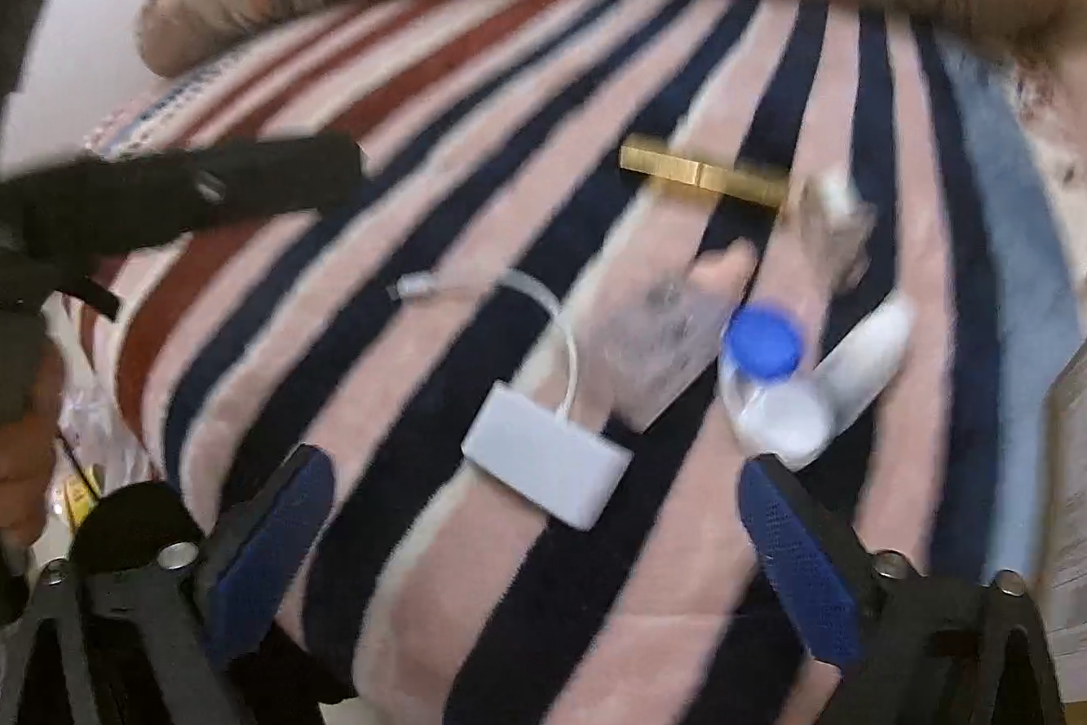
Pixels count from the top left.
Locate a white tube with one point. -> (871, 357)
Work out how far the gold bar is from the camera's viewpoint. (Unit: cm) A rough figure will do. Spell it out. -> twenty-three centimetres
